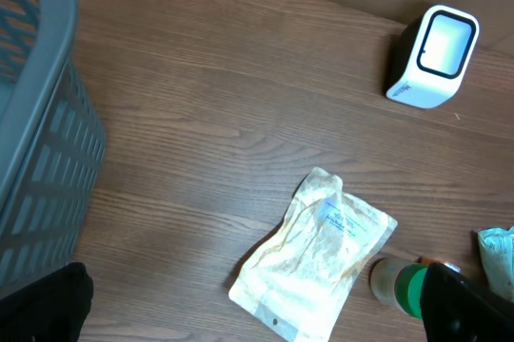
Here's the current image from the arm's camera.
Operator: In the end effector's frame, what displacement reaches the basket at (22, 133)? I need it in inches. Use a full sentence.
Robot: Using the gripper's own axes, the move from the fingertips to the basket at (22, 133) is 4.4 inches to the left, 0.8 inches up and 3.1 inches forward.
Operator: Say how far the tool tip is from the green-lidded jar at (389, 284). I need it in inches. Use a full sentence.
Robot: The gap from the gripper tips to the green-lidded jar at (389, 284) is around 14.9 inches.
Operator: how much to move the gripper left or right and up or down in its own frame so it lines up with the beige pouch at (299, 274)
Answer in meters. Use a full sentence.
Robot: Aligning the claw with the beige pouch at (299, 274) in the tool frame takes 0.077 meters to the right and 0.232 meters down.
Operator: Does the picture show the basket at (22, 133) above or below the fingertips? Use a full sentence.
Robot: The basket at (22, 133) appears above the fingertips in the picture.
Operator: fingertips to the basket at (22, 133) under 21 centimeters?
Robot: Yes.
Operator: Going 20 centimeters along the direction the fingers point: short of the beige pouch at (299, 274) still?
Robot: Yes.
